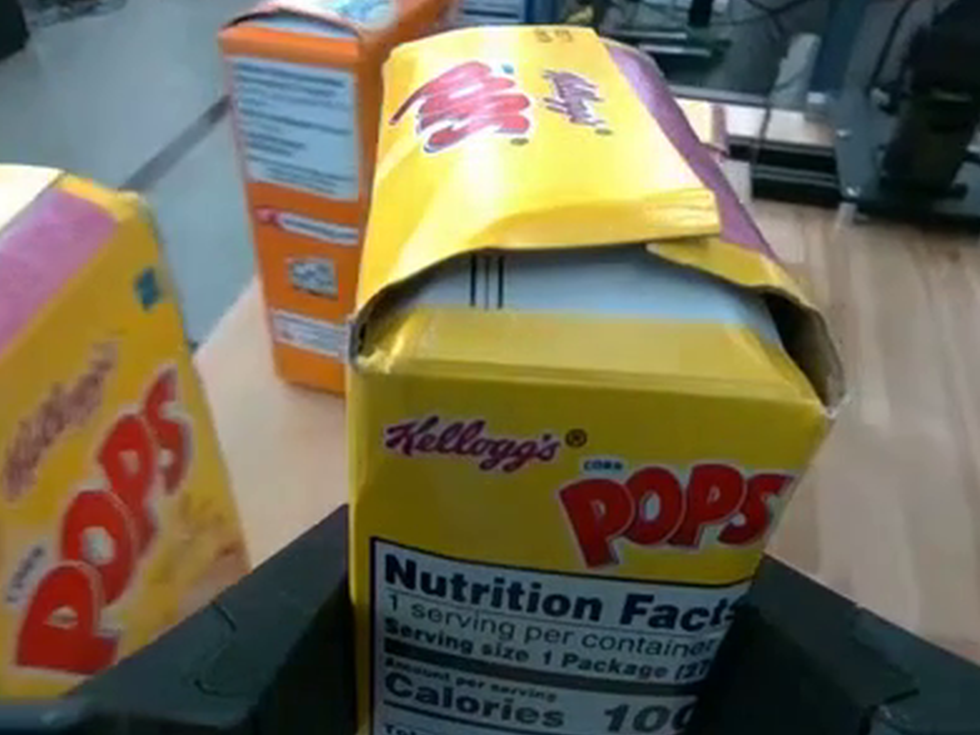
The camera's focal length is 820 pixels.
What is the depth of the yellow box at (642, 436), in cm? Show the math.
Actual size: about 3.7 cm
Edges: (352, 436), (823, 436)
Apparent size = 823 - 352 = 471 px
Depth = focal length * actual size / apparent size = 820 * 3.7 / 471 = 6.4 cm
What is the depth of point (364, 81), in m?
0.201
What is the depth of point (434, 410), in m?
0.062
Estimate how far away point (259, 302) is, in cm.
31.9
